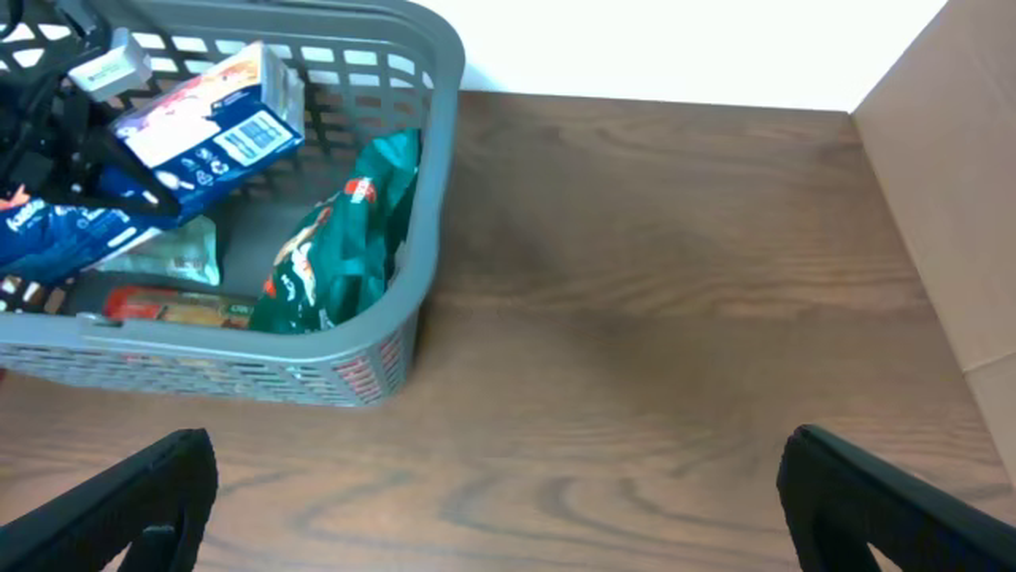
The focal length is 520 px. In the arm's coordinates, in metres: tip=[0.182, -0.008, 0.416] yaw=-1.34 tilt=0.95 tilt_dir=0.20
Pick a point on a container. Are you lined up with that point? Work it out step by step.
Container: pixel (437, 96)
Where the gripper would land if it went straight down: (486, 557)
Error right in the image: about -0.041 m
Error up in the image: about 0.271 m
Image right, in the arm's axes = (cos(yaw), sin(yaw)) = (cos(-1.34), sin(-1.34)) = (0.229, -0.973)
Image up, in the arm's axes = (-sin(yaw), cos(yaw)) = (0.973, 0.229)
Move = error right * image right + error up * image up = -0.041 * (0.229, -0.973) + 0.271 * (0.973, 0.229) = (0.254, 0.102) m
Target = tip + move = (0.182, -0.008) + (0.254, 0.102) = (0.436, 0.094) m
Distance to move = sqrt(0.254^2 + 0.102^2) = 0.274 m
Lined up (within 0.02 m)? 0.274 >= 0.02, so no
